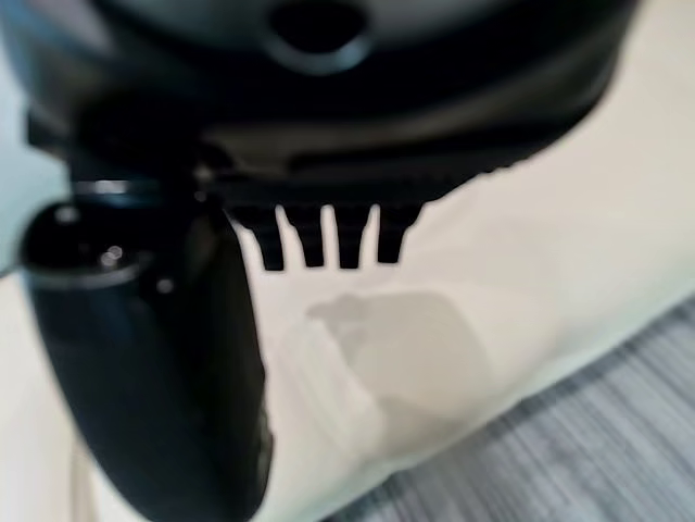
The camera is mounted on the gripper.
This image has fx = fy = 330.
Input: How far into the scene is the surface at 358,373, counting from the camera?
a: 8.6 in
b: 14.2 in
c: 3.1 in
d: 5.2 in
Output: a
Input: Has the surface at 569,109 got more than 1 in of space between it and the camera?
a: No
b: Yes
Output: b
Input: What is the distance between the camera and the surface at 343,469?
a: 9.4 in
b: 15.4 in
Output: a
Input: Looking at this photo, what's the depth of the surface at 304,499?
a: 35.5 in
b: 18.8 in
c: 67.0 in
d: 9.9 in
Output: d
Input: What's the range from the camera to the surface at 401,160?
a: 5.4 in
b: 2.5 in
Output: b
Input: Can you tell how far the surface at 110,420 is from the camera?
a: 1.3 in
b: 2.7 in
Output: b
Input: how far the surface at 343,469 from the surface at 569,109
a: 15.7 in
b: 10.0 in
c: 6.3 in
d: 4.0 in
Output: b
